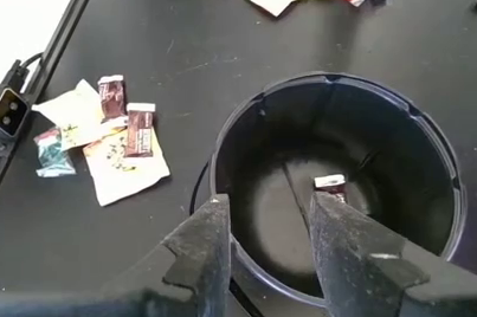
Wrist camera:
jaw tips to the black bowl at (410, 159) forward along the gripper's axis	21 cm
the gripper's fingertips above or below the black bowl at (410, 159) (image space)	Below
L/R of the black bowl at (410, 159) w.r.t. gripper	Right
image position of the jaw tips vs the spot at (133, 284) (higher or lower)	Higher
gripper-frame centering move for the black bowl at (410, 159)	14 cm to the right; 6 cm down
